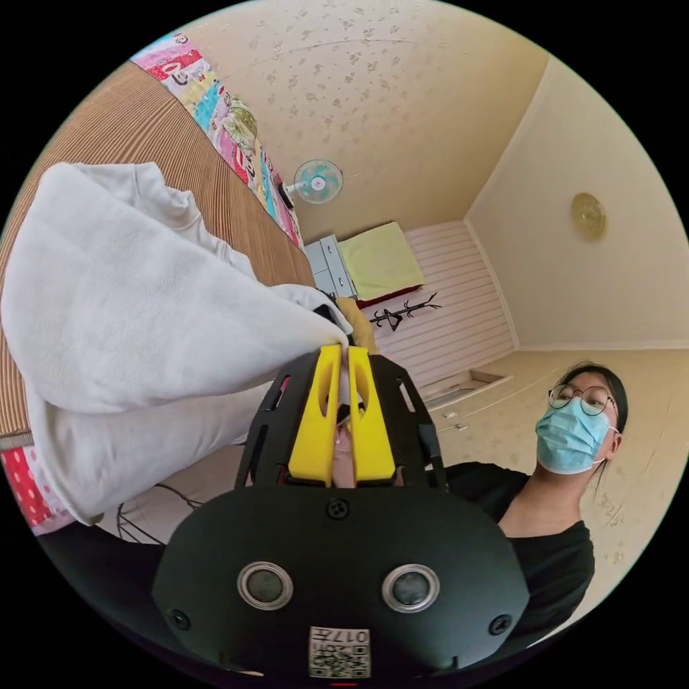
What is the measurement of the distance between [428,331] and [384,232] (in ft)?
4.905

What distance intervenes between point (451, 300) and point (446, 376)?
3.681 ft

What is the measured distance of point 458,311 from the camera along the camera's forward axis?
269.5 cm

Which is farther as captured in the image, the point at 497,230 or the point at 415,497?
the point at 497,230

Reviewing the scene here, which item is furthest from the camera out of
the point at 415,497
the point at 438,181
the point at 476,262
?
the point at 476,262

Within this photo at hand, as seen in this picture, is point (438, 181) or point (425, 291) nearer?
point (438, 181)

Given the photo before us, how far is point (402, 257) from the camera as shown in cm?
234.8

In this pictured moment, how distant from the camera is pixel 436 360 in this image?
2781 mm

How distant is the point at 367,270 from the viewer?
2394 mm

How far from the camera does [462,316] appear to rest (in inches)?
106.31

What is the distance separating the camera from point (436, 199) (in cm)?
201.0

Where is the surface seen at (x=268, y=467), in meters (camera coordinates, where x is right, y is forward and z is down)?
(-0.028, 0.061, 0.040)

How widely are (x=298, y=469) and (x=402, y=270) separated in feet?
8.602

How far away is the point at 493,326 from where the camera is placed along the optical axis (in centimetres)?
267.4

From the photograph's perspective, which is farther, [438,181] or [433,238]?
[433,238]

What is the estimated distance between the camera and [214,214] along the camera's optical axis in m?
0.428

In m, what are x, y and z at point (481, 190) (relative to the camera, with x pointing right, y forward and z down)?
(1.803, 1.843, -2.188)

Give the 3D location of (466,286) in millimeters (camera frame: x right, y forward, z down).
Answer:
(1790, 2652, -1000)

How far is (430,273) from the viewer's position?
266.9 cm

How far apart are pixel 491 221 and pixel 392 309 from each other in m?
1.983

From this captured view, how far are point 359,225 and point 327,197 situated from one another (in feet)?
3.521

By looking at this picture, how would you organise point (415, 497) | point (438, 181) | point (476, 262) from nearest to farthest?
point (415, 497)
point (438, 181)
point (476, 262)

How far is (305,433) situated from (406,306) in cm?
281.5
